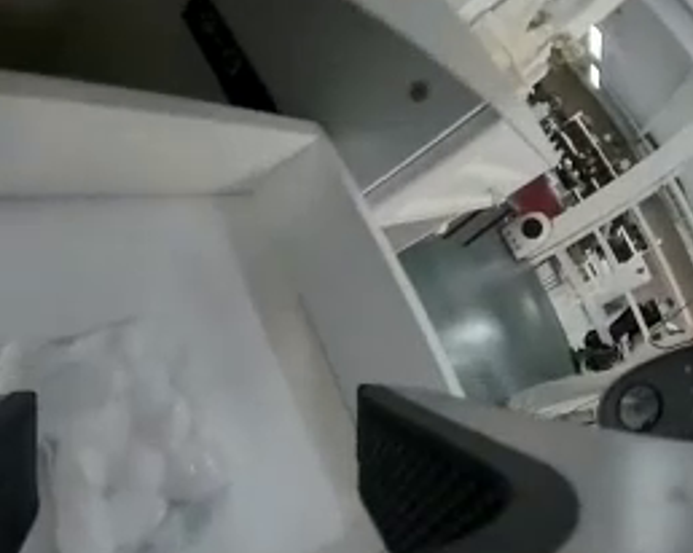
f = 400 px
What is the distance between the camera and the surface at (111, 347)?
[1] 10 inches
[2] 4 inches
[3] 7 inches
3

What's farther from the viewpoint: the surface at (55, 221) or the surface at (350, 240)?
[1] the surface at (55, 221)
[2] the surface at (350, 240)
2

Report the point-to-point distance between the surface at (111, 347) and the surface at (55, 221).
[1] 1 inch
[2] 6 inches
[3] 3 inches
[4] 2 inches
3

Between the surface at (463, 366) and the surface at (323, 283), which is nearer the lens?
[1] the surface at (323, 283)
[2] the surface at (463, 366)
1

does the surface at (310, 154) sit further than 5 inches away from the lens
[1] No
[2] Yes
2

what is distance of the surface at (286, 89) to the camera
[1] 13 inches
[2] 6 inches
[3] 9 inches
1

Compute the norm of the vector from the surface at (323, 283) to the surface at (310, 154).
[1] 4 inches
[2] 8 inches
1

